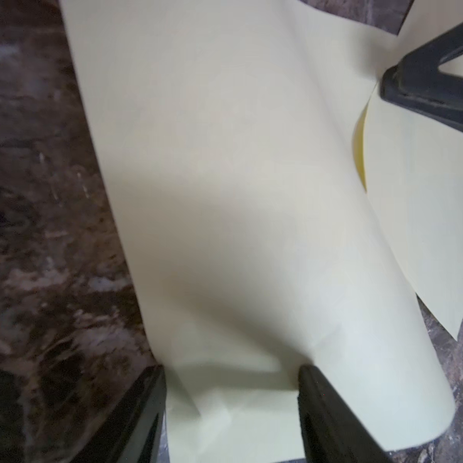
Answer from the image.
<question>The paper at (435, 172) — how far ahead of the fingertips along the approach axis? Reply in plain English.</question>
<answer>Measured along the approach axis, the fingertips are short of the paper at (435, 172) by 12.1 centimeters.</answer>
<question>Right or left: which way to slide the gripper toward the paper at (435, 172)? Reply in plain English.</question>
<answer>In the photo, the paper at (435, 172) is found to the right of the gripper.</answer>
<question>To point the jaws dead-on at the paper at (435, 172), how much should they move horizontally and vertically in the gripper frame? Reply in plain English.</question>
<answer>Aligning the claw with the paper at (435, 172) in the gripper's own frame takes 14.7 centimeters to the right and 3.9 centimeters up.</answer>
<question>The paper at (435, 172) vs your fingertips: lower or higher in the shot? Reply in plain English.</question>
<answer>In the shot, the paper at (435, 172) appears higher than the fingertips.</answer>
